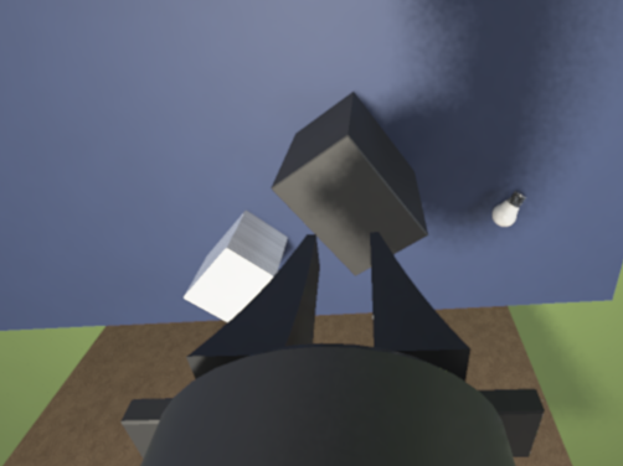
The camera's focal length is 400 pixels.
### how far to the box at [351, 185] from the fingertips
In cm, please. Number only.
9.3

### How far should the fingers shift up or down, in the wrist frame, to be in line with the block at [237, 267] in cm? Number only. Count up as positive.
-12.4

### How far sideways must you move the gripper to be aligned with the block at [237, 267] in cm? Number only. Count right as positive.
-9.4

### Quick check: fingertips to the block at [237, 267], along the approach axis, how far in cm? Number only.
12.6

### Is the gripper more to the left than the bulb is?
yes

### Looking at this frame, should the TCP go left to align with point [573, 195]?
no

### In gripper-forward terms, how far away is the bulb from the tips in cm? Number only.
16.4

